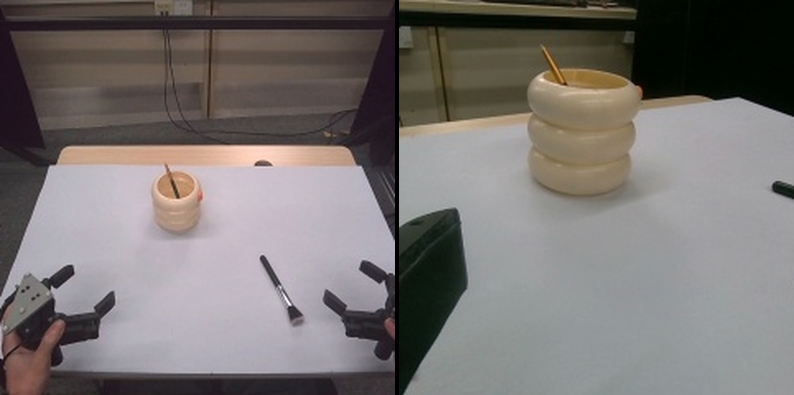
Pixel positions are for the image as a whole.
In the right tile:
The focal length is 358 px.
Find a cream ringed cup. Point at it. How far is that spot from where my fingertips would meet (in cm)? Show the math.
Where the fingertips would meet: pixel (628, 220), depth ≈ 11.4 cm
Cream ringed cup: pixel (582, 132), depth ≈ 30.2 cm
Ahead = object depth - fingertip depth = 30.2 - 11.4 = 18.8 cm
Right of the fingertips ≈ -2.3 cm
Down from the fingertips ≈ -6.2 cm
Straight-line distance = √(ahead² + right² + down²) = √(18.8² + (-2.3)² + (-6.2)²) = 19.9 cm
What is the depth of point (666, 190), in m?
0.363
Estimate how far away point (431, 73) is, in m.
1.364
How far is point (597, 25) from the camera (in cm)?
126.5
